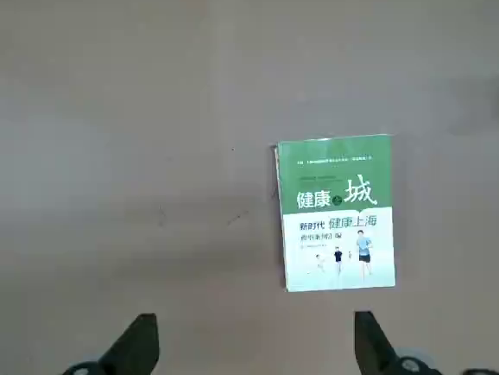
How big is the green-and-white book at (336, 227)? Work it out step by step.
True size ≈ 23.9 cm
Edges: (332, 138), (340, 289)
Apparent size = √((340 - 332)² + (289 - 138)²) = 151 px
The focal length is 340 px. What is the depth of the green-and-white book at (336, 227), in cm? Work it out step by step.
Depth = focal length · true size / apparent size = 340 · 23.9 / 151 = 53.8 cm
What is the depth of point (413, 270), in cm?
57.6
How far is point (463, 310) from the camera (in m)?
0.584
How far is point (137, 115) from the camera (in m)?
0.549
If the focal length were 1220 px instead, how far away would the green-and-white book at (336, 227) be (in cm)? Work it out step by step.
Depth = focal length · true size / apparent size = 1220 · 23.9 / 151 = 193.1 cm
